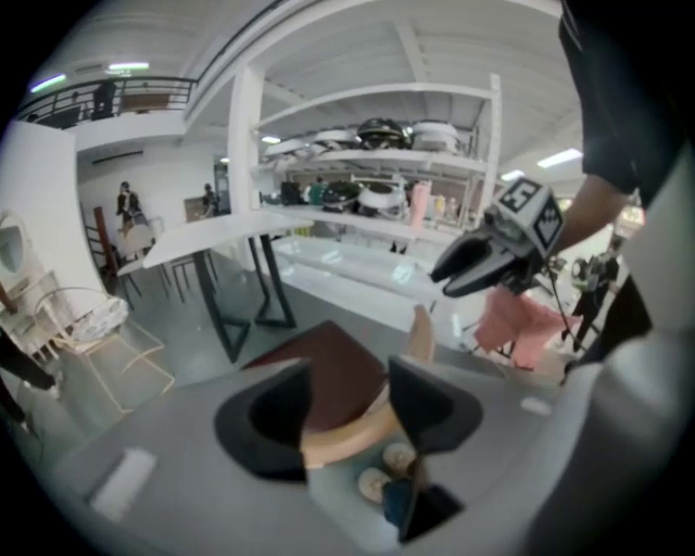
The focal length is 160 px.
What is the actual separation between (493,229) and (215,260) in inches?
112.44

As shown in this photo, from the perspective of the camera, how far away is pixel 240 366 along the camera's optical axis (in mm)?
788

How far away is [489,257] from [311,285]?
1.669 metres

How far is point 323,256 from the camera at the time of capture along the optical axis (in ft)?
4.726

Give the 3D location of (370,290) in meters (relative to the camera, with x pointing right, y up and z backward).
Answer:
(0.254, -0.131, -1.794)

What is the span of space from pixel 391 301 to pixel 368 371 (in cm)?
121.9

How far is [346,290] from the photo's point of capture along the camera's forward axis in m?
1.714

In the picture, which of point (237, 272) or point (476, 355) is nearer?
point (476, 355)

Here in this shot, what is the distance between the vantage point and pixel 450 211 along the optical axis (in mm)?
1089

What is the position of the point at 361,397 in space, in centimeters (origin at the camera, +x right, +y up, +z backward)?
(3.6, -33.0, -39.2)

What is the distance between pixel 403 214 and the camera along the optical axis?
112.7 centimetres

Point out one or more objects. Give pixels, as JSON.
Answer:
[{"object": "rail", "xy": [349, 434]}]

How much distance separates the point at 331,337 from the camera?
585 mm

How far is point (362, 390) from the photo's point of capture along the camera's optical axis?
409mm

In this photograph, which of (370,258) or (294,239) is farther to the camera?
(294,239)

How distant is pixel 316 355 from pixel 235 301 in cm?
120.1

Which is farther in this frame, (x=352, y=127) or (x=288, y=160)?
(x=352, y=127)

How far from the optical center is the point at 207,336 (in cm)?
93.1
